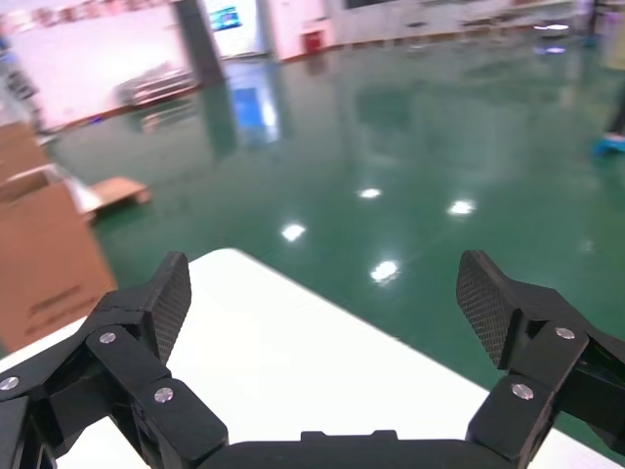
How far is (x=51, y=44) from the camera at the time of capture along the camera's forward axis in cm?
676.4

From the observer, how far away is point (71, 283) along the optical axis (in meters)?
1.545

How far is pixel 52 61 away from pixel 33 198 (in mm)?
6966

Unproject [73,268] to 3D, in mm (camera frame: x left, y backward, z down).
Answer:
(879, -1534, 124)

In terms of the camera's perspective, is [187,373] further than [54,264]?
No

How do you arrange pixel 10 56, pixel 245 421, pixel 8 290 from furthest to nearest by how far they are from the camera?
1. pixel 10 56
2. pixel 8 290
3. pixel 245 421

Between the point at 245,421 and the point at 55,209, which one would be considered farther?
the point at 55,209

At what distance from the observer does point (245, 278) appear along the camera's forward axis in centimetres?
90.4

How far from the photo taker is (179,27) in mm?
7768

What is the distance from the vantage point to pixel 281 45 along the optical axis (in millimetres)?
8994

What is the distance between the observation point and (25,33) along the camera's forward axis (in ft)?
21.418

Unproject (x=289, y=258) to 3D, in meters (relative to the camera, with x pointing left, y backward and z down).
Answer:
(0.135, -2.462, 0.139)

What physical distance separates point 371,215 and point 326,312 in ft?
6.363

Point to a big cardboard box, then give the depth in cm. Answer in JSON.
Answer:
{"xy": [20, 254], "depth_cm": 141.2}

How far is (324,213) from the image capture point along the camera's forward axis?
2.834 metres

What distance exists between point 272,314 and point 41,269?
3.654ft

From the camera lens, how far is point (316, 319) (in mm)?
766

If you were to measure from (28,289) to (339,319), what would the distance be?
1264mm
